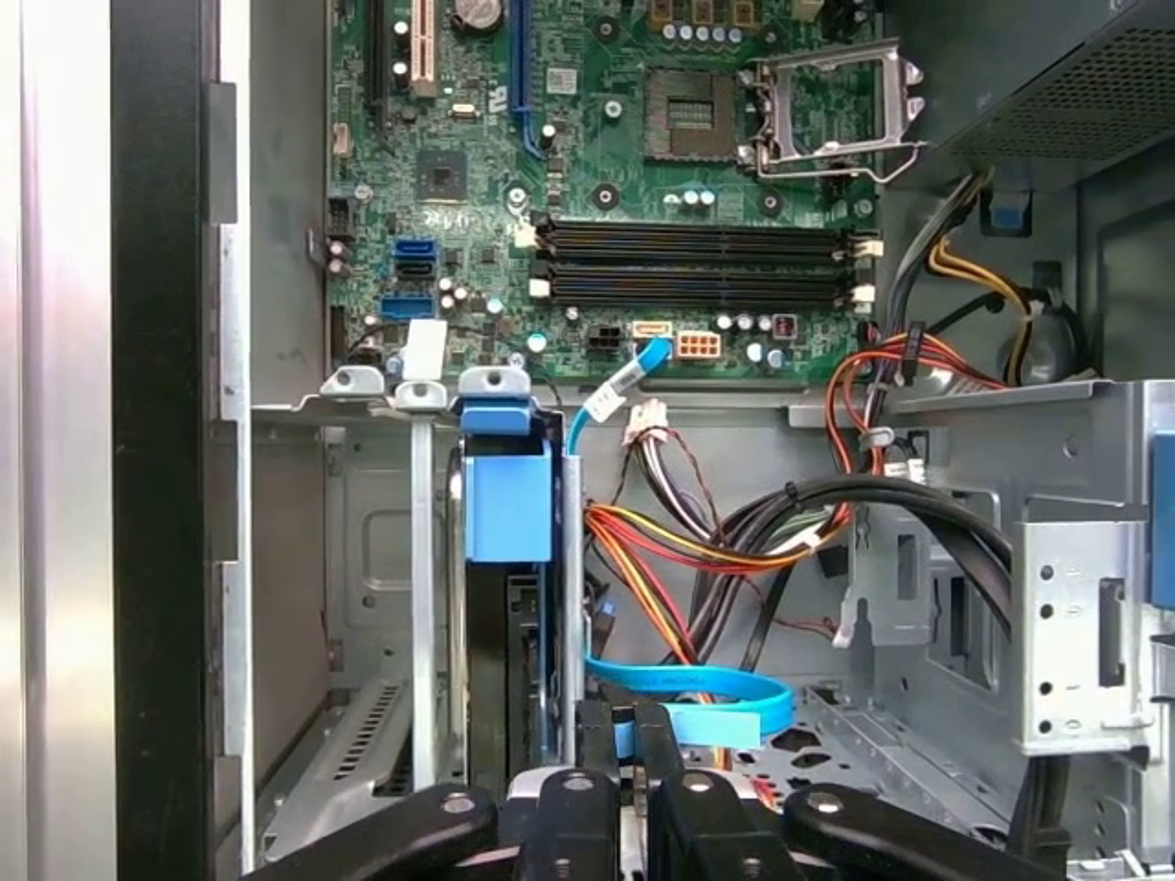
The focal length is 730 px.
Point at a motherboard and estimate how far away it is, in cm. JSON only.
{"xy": [548, 188], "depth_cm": 31.7}
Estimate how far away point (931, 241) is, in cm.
31.6
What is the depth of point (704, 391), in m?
0.33
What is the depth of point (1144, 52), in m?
0.22
